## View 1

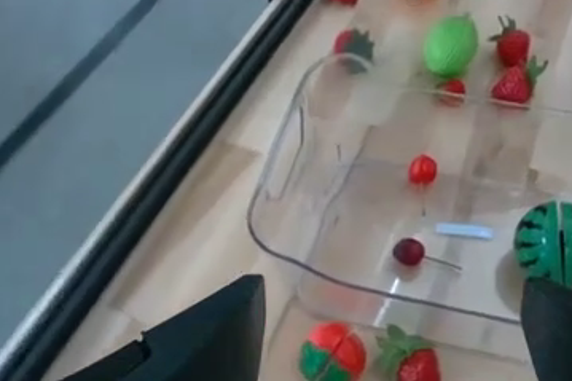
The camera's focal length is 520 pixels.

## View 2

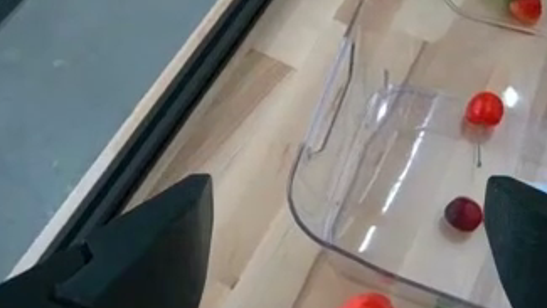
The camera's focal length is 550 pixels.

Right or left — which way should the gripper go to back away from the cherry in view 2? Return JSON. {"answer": "left"}
